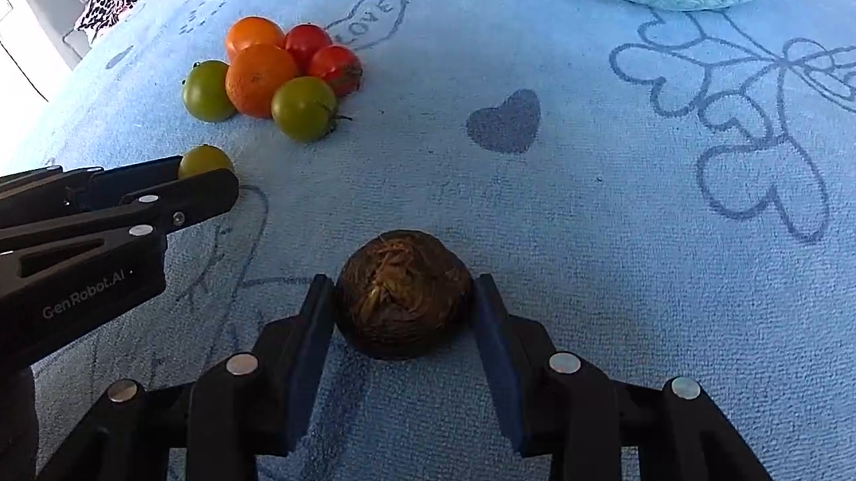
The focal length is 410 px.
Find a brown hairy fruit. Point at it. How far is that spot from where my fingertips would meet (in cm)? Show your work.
Where the fingertips would meet: at (402, 297), depth ≈ 12.9 cm
Brown hairy fruit: at (401, 294), depth ≈ 10.8 cm
Ahead = object depth − fingertip depth = 10.8 − 12.9 = -2.1 cm
Right of the fingertips ≈ 0.0 cm
Down from the fingertips ≈ -0.7 cm
Distance = √(ahead² + right² + down²) = √((-2.1)² + 0.0² + (-0.7)²) = 2.2 cm
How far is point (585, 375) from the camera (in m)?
0.070
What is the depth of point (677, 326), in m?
0.100
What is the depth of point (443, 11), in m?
0.233
